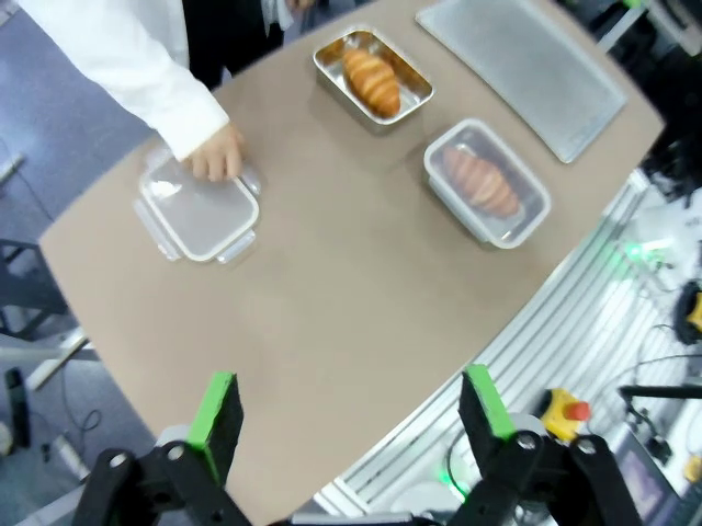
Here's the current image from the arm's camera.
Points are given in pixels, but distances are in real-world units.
1. How much is the distance from the spot at pixel (x=323, y=335) to the spot at pixel (x=190, y=361)? Roughly is fine.
19 cm
2. How much is the distance from the spot at pixel (x=535, y=288) to the spot at pixel (x=271, y=190)? Roughly is fine.
44 cm
3. How much is the distance from the spot at pixel (x=669, y=158) to the spot at pixel (x=347, y=170)? Roughly is fine.
135 cm
4. What is the distance between the camera and the spot at pixel (x=535, y=288)? Roughly is fine.
59 cm
5. What margin of depth does the spot at pixel (x=426, y=409) have over the spot at pixel (x=190, y=361)? Roughly is fine.
15 cm
6. Where along the depth axis is the spot at pixel (x=347, y=170), counting from the camera? Roughly is fine.
59 cm
7. Which of these is closer to the viewer: the spot at pixel (x=323, y=335) or the spot at pixel (x=669, y=158)?
The spot at pixel (x=323, y=335)
